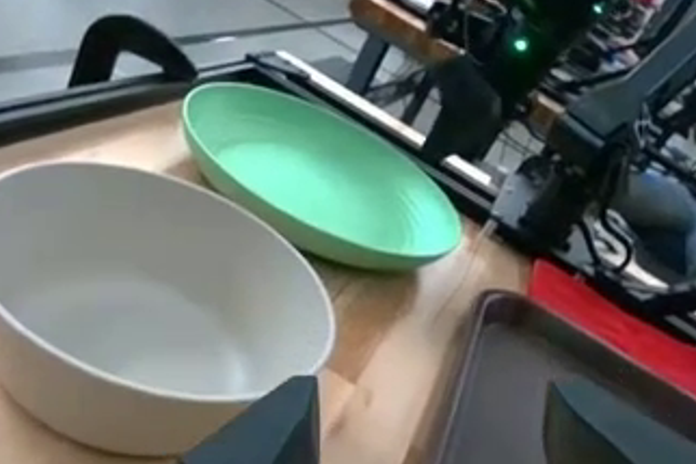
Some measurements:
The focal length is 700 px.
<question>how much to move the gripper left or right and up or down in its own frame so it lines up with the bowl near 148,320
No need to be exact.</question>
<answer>14 centimetres left, 9 centimetres down</answer>
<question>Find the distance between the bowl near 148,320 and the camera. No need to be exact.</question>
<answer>38 centimetres</answer>
